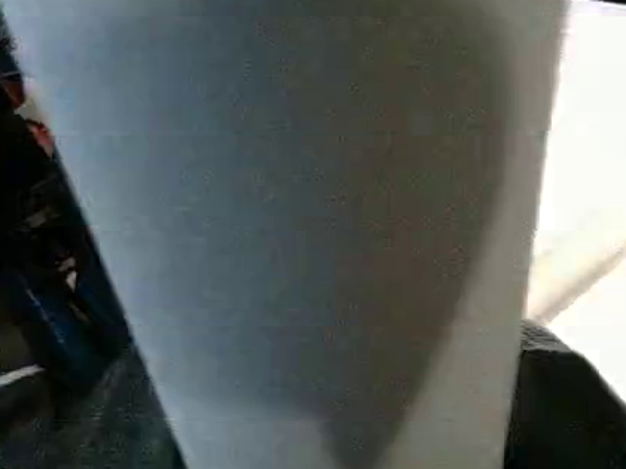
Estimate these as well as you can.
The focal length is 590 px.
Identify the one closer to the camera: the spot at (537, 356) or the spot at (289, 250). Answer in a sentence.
In this photo, of the spot at (537, 356) and the spot at (289, 250), the one closer to the camera is the spot at (289, 250).
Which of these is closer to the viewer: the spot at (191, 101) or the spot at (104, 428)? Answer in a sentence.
Of the spot at (191, 101) and the spot at (104, 428), the camera is closer to the spot at (191, 101).
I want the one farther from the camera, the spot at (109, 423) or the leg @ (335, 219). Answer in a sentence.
Of the spot at (109, 423) and the leg @ (335, 219), the more remote from the camera is the spot at (109, 423).
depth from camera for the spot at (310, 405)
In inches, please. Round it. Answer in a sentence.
Along the camera's viewing axis, the spot at (310, 405) is 2 inches out.
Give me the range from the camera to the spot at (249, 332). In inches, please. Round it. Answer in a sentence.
The spot at (249, 332) is at a depth of 2 inches.
